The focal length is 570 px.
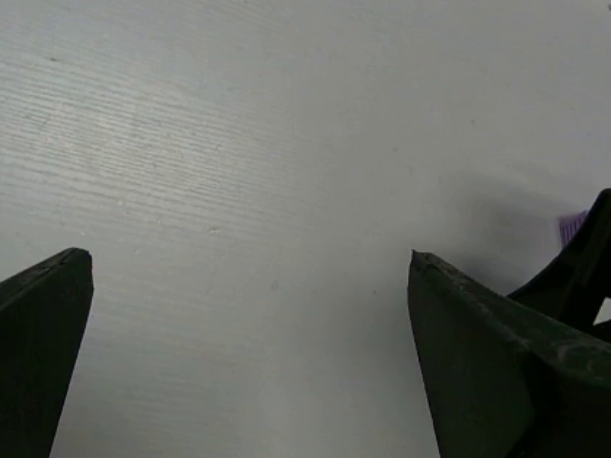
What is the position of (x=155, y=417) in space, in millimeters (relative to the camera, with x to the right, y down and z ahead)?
(-80, 100, 303)

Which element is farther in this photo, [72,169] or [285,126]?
[285,126]

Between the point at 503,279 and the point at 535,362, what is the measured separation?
1.154 ft

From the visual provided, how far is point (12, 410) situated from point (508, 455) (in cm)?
8.6

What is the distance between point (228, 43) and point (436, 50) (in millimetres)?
153

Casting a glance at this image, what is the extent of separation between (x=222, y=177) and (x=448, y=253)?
167mm

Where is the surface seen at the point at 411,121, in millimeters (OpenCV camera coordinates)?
(71, -72, 385)

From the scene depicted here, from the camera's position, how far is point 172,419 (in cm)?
30.8

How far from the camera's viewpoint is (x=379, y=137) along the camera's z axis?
0.373 meters

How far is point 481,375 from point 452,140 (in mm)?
319

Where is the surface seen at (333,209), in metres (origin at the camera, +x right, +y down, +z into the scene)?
(0.017, -0.012, 0.356)

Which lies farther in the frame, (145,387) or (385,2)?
(385,2)

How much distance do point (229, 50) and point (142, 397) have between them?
0.199m

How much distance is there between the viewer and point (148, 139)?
305mm

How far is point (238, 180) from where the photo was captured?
0.328 meters

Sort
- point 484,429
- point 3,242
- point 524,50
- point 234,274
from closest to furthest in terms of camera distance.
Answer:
point 484,429 < point 3,242 < point 234,274 < point 524,50

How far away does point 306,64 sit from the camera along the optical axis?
350 mm

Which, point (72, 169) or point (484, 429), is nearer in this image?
point (484, 429)

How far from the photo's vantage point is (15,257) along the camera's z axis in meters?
0.274

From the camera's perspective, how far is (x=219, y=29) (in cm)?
32.5

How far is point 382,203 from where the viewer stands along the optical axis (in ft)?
1.221

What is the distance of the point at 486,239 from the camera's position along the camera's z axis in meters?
0.411

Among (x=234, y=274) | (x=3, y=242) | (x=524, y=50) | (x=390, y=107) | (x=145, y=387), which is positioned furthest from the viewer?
(x=524, y=50)
